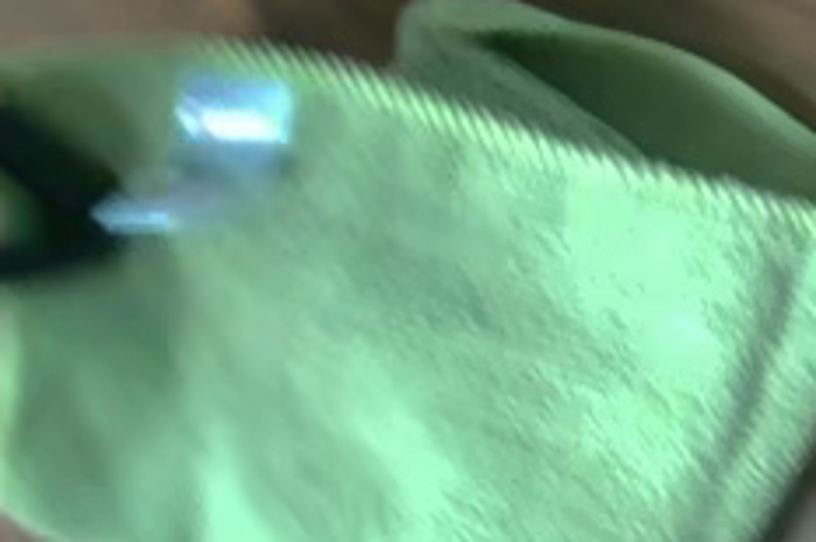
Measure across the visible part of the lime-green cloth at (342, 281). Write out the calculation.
Real span ≈ 16.6 cm
Opposite edges: (5, 88), (764, 523)
Apparent span = √((764 − 5)² + (523 − 88)²) = 875 px
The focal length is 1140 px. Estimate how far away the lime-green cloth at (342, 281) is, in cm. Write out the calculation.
Depth = focal length × real span / apparent span = 1140 × 16.6 / 875 = 21.6 cm
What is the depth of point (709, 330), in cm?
18.7
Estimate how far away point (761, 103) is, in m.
0.22
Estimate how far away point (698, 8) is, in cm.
23.7
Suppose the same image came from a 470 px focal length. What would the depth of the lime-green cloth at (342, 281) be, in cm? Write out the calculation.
Depth = focal length × real span / apparent span = 470 × 16.6 / 875 = 8.9 cm
